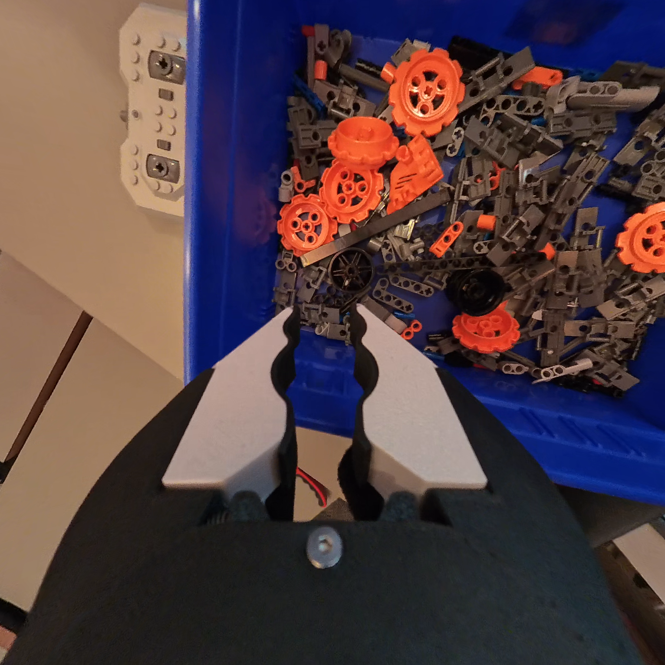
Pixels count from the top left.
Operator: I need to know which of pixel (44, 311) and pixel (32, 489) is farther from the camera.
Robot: Pixel (32, 489), it's more distant.
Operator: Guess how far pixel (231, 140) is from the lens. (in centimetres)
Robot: It's 13.2 cm away.
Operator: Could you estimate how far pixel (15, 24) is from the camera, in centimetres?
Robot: Close to 18.9 cm.
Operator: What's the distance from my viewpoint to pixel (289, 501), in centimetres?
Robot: Close to 29.3 cm.
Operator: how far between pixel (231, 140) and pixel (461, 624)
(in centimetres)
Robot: Somewhere around 16.7 cm.
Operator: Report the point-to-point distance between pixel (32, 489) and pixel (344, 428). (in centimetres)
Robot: It comes to 93.8 cm.
